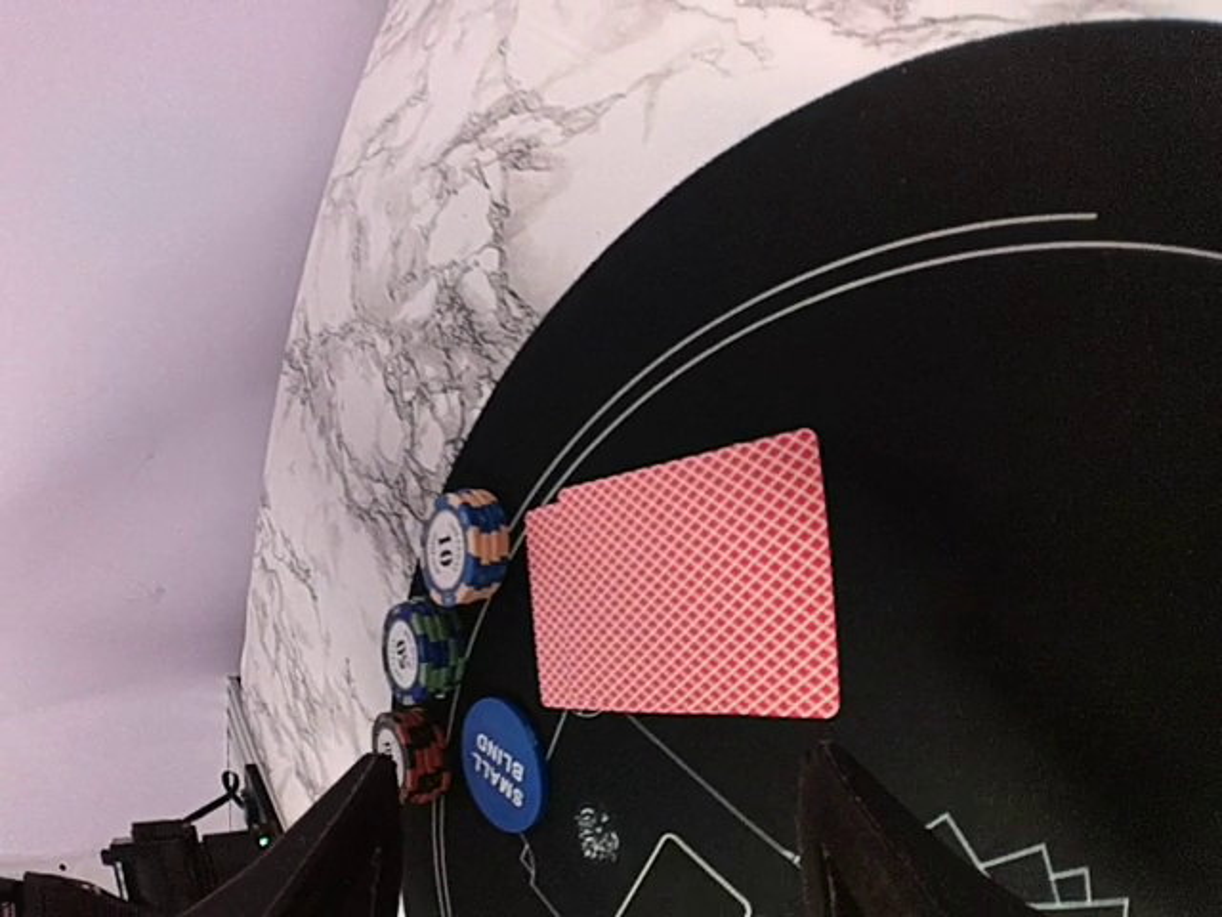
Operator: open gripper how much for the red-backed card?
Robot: about 6.4 centimetres
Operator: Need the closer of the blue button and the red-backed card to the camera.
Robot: the red-backed card
